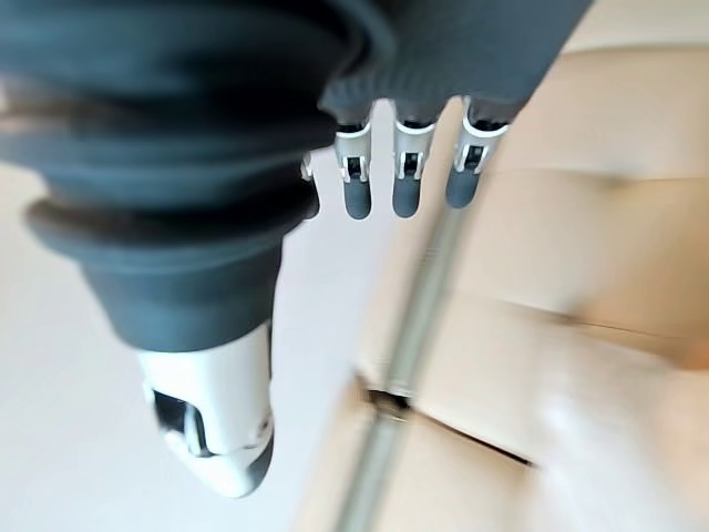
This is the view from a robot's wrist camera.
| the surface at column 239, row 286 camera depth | 0.069 m |
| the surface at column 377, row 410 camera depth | 0.578 m |
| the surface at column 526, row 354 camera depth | 0.499 m |
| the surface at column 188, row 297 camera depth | 0.066 m |
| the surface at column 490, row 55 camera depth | 0.064 m |
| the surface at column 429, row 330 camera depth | 0.560 m |
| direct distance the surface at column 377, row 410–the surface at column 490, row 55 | 0.574 m |
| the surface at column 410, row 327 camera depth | 0.580 m |
